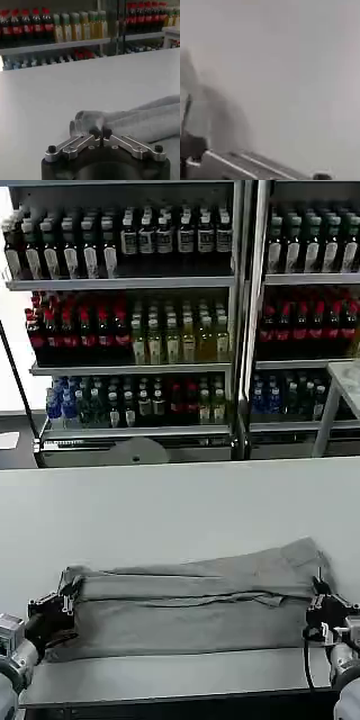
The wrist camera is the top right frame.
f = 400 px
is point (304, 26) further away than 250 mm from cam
Yep.
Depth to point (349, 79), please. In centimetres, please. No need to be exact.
39 cm.
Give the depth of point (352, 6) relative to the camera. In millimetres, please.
568 mm.
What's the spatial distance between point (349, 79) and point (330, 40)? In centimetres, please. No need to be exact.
8 cm.
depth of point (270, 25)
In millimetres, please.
468 mm.
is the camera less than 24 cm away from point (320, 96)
Nope.
